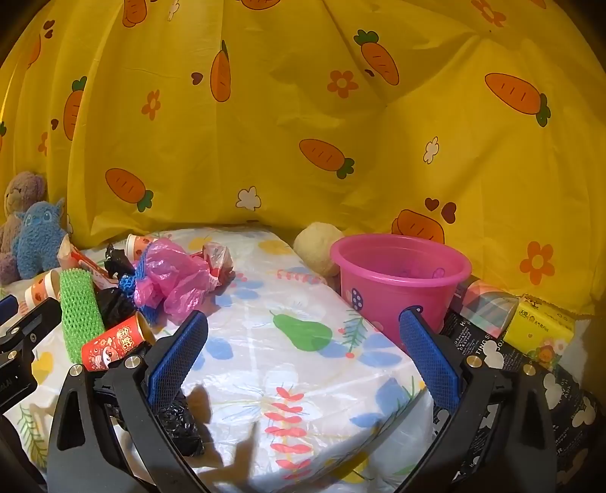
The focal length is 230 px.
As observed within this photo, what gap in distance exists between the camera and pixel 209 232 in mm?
567

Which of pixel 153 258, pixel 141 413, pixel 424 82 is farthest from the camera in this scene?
pixel 424 82

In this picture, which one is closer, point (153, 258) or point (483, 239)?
point (153, 258)

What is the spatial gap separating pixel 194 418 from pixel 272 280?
0.28 meters

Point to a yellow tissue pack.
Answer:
[538,334]

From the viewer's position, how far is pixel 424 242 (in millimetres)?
431

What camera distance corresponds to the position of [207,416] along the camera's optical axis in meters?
0.16

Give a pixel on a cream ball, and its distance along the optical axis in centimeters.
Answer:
(316, 247), 55.4 centimeters

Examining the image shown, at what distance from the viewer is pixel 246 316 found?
31.4 cm

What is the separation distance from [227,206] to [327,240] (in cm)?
25.6

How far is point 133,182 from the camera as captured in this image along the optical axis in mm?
498

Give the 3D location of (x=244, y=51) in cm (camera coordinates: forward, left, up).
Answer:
(43.4, 14.6, 51.2)

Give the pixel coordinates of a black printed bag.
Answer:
[570,387]

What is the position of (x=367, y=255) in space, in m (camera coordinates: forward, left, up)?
(0.464, -0.136, -0.014)

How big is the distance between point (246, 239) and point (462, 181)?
20.42 inches

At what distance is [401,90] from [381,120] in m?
0.12

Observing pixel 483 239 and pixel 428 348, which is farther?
pixel 483 239

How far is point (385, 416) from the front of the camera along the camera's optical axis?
6.73 inches

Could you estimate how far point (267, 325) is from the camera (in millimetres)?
300

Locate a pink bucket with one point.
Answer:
(398,281)

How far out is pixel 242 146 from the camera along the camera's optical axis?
0.50 m
